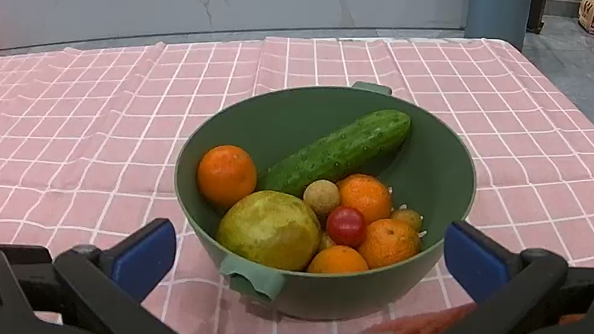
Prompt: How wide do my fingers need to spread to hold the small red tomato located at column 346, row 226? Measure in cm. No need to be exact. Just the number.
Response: 3

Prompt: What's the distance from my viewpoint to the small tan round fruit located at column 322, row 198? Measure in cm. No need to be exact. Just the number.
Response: 31

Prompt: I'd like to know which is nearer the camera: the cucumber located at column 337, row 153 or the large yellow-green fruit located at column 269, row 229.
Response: large yellow-green fruit

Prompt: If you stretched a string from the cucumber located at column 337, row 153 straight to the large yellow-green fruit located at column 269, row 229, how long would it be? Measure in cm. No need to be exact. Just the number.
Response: 9

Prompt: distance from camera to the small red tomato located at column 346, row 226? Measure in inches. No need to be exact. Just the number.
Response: 11

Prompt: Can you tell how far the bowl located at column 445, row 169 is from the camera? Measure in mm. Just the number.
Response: 318

